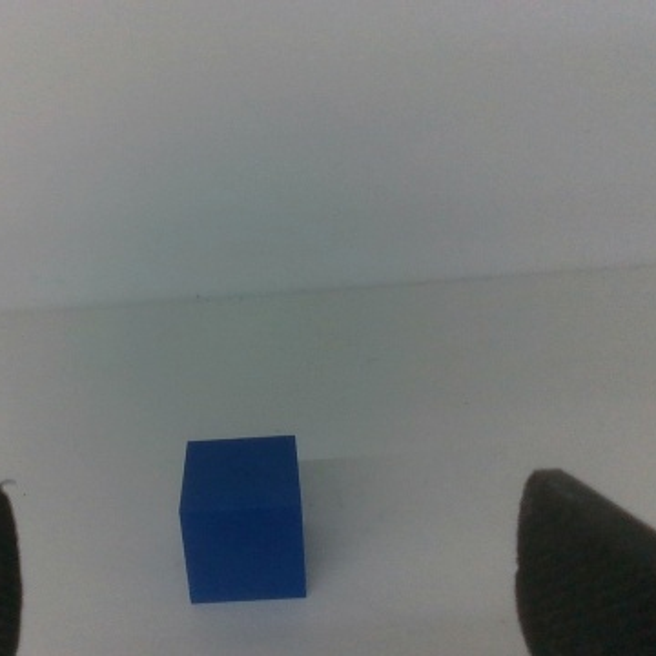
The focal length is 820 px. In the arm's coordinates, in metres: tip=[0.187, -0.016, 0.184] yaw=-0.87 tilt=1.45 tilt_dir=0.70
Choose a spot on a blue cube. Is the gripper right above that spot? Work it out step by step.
Blue cube: pixel (245, 520)
Spot straight below the gripper: below the picture
Error right in the picture ≈ -0.007 m
Error up in the picture ≈ 0.170 m
Picture right, in the arm's axes = (cos(yaw), sin(yaw)) = (cos(-0.87), sin(-0.87)) = (0.645, -0.764)
Picture up, in the arm's axes = (-sin(yaw), cos(yaw)) = (0.764, 0.645)
Move = error right * picture right + error up * picture up = -0.007 * (0.645, -0.764) + 0.170 * (0.764, 0.645) = (0.125, 0.115) m
Target = tip + move = (0.187, -0.016) + (0.125, 0.115) = (0.312, 0.099) m
Length of the move = sqrt(0.125^2 + 0.115^2) = 0.170 m
Lined up (within 0.02 m)? 0.170 >= 0.02, so no
